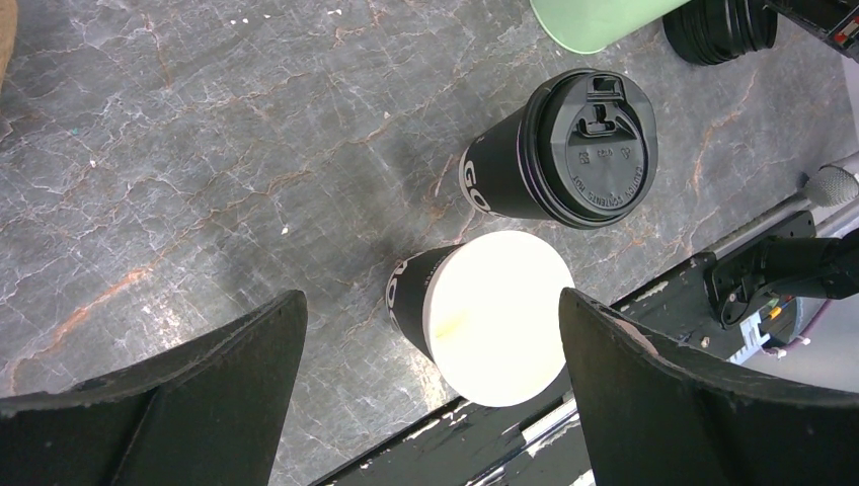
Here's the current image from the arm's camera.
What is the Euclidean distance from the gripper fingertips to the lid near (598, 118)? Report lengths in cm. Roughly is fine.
Looks like 15 cm.
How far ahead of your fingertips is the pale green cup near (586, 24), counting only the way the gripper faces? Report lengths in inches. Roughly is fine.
The pale green cup near (586, 24): 11 in.
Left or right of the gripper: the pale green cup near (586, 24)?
I'm going with right.
